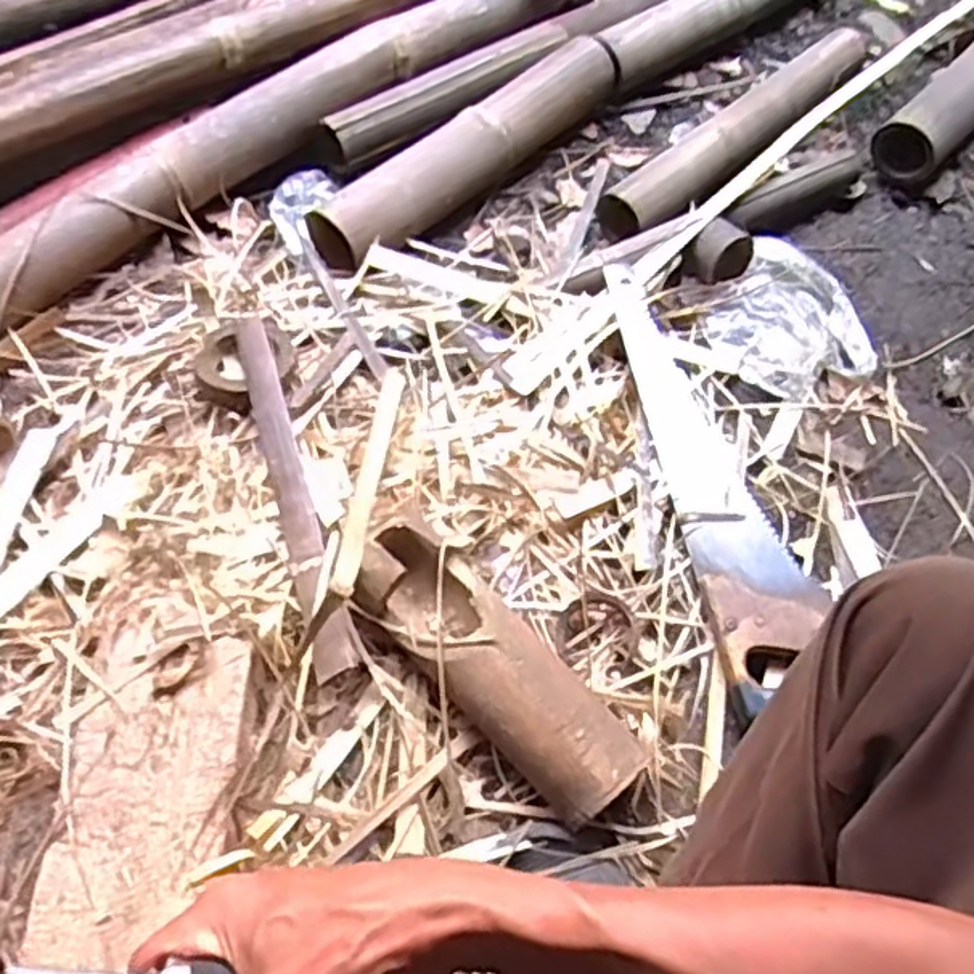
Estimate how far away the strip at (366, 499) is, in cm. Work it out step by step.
Opposite edges: (394, 368), (338, 596)
Actual span ≈ 20.4 cm
Span in the image = √((394 − 338)² + (596 − 368)²) = 235 px
Focal length ≈ 910 px
Distance from the camera = focal length × actual span ÷ span in the image = 910 × 20.4 ÷ 235 = 79.0 cm
